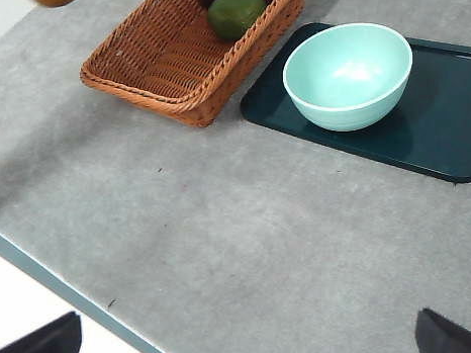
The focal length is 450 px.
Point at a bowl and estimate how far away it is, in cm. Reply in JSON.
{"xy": [347, 74], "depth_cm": 48.2}
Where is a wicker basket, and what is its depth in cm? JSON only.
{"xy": [163, 60], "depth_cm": 60.6}
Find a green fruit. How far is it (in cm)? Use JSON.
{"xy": [234, 11], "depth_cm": 53.4}
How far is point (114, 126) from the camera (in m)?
0.571
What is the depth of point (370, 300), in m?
0.364
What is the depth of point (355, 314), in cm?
36.2
